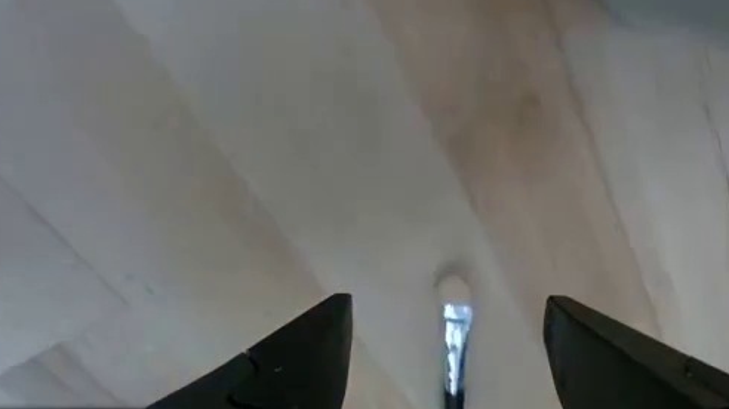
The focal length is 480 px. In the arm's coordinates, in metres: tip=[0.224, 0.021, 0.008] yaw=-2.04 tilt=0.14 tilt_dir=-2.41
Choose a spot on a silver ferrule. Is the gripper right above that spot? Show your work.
Silver ferrule: pixel (458, 313)
Spot straight below the gripper: (432, 265)
Gap right in the picture ≈ 0.008 m
Gap up in the picture ≈ -0.016 m
Picture right, in the arm's axes = (cos(yaw), sin(yaw)) = (cos(-2.04), sin(-2.04)) = (-0.452, -0.892)
Picture up, in the arm's axes = (-sin(yaw), cos(yaw)) = (0.892, -0.452)
Move = gap right · picture right + gap up · picture up = 0.008 · (-0.452, -0.892) + (-0.016) · (0.892, -0.452) = (-0.018, 0.000) m
New position = tip + move = (0.224, 0.021) + (-0.018, 0.000) = (0.206, 0.021) m
Distance to move = √((-0.018)² + 0.000²) = 0.018 m
Lined up (within 0.02 m)? 0.018 < 0.02, so yes
